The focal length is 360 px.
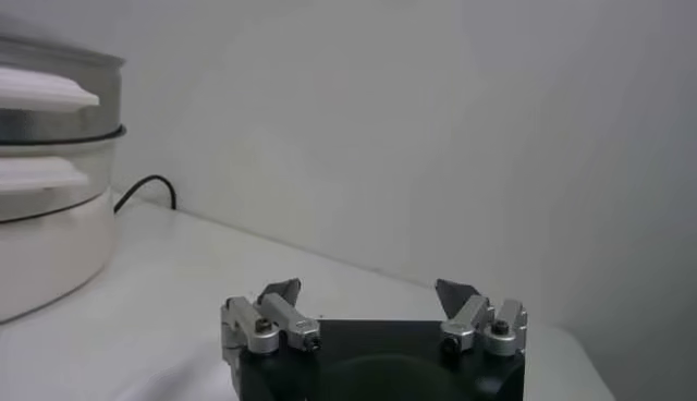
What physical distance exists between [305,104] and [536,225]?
34.6 cm

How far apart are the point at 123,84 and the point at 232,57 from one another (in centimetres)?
20.7

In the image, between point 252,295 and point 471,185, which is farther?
point 471,185

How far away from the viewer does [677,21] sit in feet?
1.23

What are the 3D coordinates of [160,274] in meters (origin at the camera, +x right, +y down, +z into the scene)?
(-0.216, 0.081, 0.399)

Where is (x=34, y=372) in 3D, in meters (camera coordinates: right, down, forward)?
(-0.226, 0.121, 0.252)

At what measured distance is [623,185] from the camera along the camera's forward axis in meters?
0.42

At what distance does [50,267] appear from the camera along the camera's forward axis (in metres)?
0.30

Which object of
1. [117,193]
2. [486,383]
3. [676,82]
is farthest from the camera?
[117,193]

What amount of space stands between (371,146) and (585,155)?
259 mm

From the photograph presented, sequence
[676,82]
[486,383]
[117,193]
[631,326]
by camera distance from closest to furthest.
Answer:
[486,383] → [676,82] → [631,326] → [117,193]

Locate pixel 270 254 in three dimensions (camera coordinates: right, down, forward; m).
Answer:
(-0.116, 0.074, 0.505)

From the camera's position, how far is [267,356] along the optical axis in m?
0.14

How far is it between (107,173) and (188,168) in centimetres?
22.2

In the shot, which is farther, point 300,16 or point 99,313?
point 300,16

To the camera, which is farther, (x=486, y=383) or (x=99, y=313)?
(x=99, y=313)

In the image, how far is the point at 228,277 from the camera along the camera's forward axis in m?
0.42

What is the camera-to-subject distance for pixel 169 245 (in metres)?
0.47

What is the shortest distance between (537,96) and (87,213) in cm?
49.3

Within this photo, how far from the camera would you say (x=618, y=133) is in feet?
1.34

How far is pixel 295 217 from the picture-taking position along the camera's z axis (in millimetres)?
537

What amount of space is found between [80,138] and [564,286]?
0.55 m

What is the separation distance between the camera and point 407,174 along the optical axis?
0.48 metres
